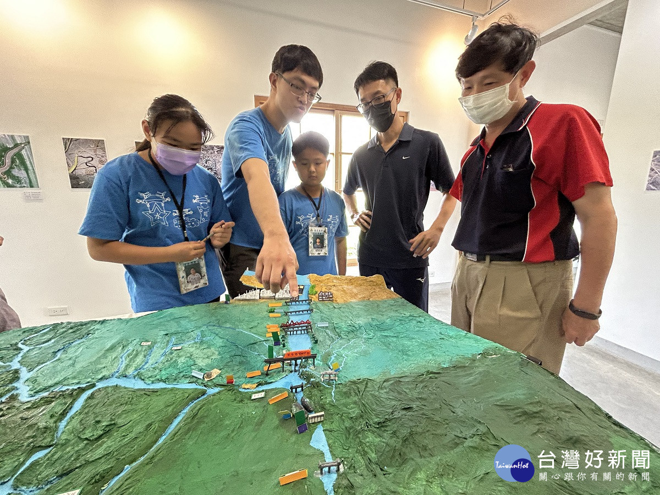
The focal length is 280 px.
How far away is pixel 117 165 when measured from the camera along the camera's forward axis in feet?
3.86

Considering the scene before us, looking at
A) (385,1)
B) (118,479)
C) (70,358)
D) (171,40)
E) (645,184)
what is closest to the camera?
(118,479)

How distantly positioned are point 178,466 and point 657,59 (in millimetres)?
3548

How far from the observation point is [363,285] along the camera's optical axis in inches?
60.7

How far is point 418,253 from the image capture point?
150 centimetres

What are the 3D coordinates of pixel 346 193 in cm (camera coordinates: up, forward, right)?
(38, 199, 12)

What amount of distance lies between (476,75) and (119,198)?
1.46 metres

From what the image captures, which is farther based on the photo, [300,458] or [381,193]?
[381,193]

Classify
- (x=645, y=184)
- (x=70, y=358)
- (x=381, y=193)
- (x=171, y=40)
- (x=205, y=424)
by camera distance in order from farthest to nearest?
(x=171, y=40)
(x=645, y=184)
(x=381, y=193)
(x=70, y=358)
(x=205, y=424)

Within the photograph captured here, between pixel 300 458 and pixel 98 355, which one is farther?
pixel 98 355

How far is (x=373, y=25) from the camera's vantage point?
318cm

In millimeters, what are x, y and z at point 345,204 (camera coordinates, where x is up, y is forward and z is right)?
(310, 2016, 112)

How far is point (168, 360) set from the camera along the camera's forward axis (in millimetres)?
904

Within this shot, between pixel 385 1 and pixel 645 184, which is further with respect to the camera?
pixel 385 1

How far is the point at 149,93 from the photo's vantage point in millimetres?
2676

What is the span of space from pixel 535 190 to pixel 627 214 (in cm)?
217

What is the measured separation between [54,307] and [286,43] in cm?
350

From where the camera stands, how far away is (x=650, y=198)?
7.07ft

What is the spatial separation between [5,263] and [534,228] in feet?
13.1

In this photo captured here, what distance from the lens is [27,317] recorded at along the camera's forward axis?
271 centimetres

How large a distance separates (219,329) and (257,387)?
0.38 m

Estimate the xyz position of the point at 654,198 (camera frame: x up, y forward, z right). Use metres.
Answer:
(0.37, 2.13, 2.47)

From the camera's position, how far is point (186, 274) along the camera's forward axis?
128 cm
